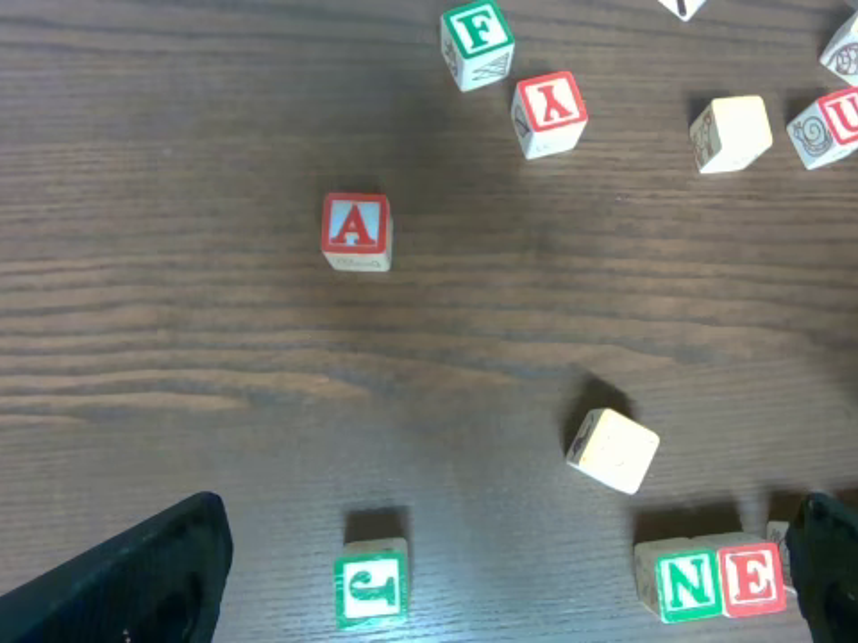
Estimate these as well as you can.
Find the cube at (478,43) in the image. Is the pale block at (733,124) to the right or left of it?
right
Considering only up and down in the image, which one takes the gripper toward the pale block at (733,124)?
up
